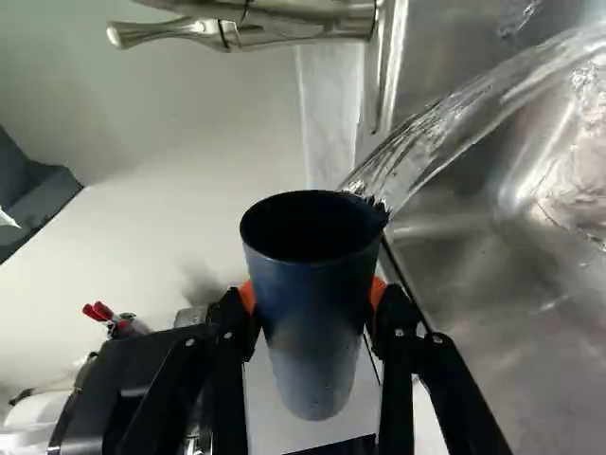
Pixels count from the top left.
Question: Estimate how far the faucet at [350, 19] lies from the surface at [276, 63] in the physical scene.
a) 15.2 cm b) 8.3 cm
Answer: a) 15.2 cm

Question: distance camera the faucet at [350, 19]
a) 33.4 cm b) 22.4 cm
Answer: b) 22.4 cm

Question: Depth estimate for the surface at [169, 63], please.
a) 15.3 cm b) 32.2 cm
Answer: b) 32.2 cm

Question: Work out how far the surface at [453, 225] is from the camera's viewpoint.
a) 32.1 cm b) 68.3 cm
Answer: a) 32.1 cm

